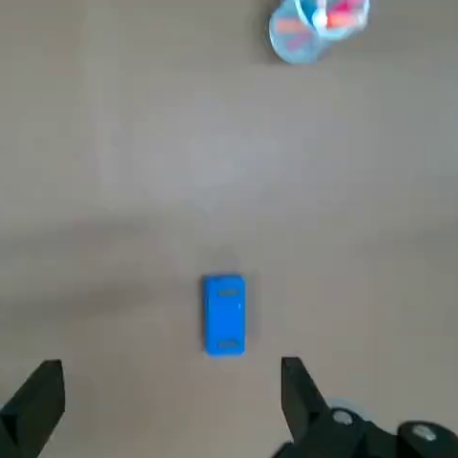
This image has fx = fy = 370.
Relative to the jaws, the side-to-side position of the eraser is 4 cm to the right.
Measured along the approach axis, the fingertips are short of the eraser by 33 cm.
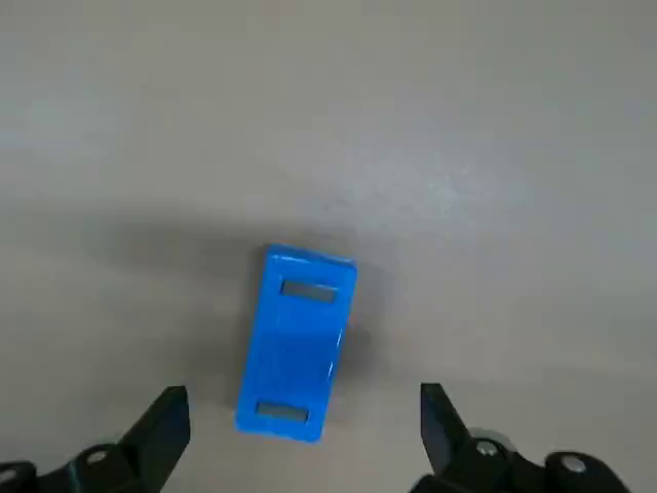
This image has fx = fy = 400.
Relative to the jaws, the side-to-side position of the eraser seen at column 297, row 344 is 1 cm to the left.
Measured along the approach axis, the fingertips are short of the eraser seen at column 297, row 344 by 7 cm.
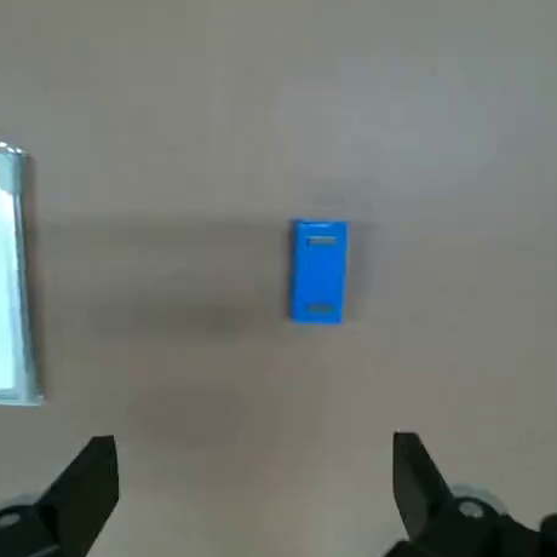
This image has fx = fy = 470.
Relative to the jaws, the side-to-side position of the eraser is 4 cm to the right.
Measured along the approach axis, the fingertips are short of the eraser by 33 cm.
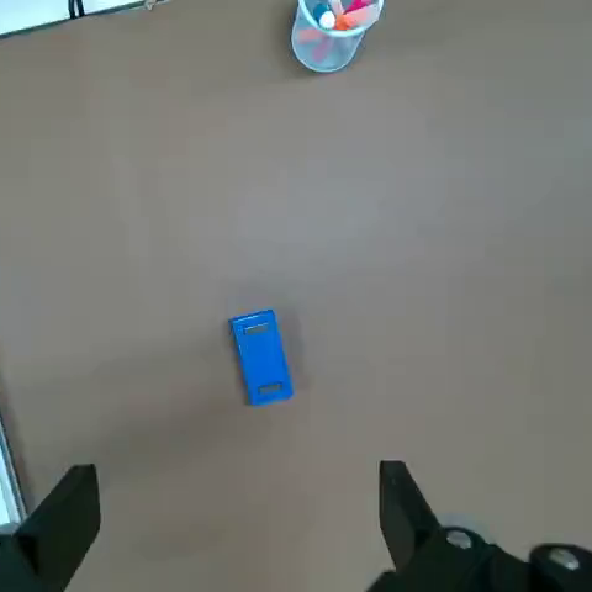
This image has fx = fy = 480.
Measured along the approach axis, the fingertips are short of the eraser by 40 cm.
